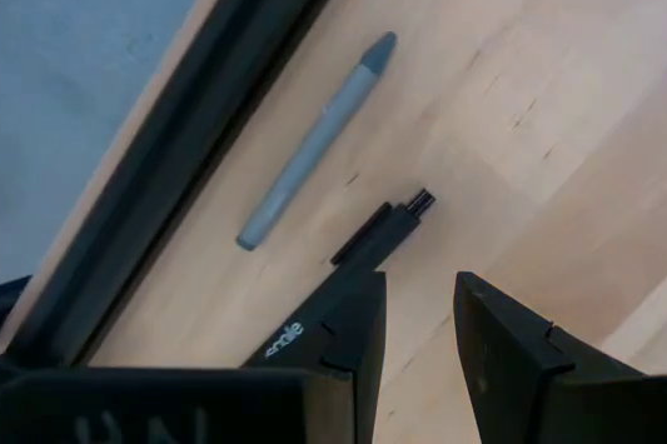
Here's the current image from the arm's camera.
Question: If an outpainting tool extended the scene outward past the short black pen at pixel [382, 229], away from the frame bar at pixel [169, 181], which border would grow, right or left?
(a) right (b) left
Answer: a

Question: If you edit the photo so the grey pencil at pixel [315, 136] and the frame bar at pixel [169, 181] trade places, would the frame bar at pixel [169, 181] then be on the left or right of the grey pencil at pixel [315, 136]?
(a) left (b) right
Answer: b

